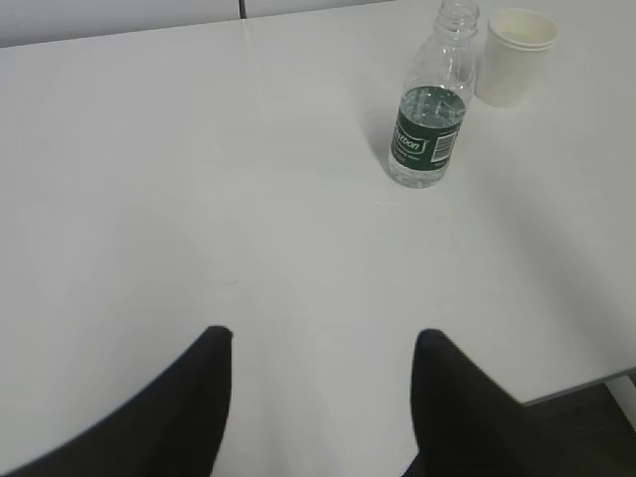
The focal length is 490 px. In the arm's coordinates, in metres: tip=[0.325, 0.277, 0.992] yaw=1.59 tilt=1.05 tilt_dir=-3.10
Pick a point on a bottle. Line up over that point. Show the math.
Bottle: pixel (429, 109)
Going straight down, the gripper lands: below the picture
Offset right in the picture ≈ 0.082 m
Offset up in the picture ≈ 0.274 m
Picture right, in the arm's axes = (cos(yaw), sin(yaw)) = (cos(1.59), sin(1.59)) = (-0.019, 1.000)
Picture up, in the arm's axes = (-sin(yaw), cos(yaw)) = (-1.000, -0.019)
Move = offset right · picture right + offset up · picture up = 0.082 · (-0.019, 1.000) + 0.274 · (-1.000, -0.019) = (-0.276, 0.077) m
Goal = tip + move = (0.325, 0.277) + (-0.276, 0.077) = (0.049, 0.354) m
Distance to move = √((-0.276)² + 0.077²) = 0.287 m
Lined up already (within 0.02 m)? 0.287 ≥ 0.02, so no
